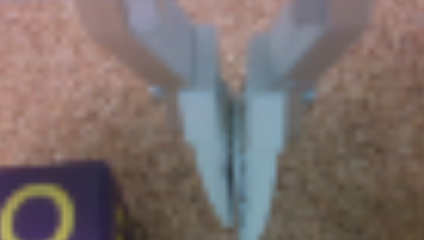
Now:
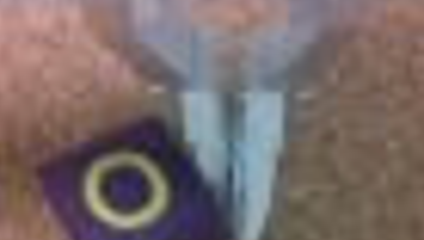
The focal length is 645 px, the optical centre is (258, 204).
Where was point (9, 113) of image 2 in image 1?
out of view
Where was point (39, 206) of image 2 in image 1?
out of view
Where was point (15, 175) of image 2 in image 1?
out of view
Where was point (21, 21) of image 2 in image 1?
out of view
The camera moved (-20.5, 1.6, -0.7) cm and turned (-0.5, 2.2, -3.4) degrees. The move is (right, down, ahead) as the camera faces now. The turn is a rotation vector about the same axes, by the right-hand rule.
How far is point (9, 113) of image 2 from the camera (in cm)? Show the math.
Match in image 1: out of view, so can't triangulate
Depth ≈ 20.7 cm
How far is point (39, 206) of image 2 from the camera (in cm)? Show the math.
Match in image 1: out of view, so can't triangulate
Depth ≈ 19.3 cm
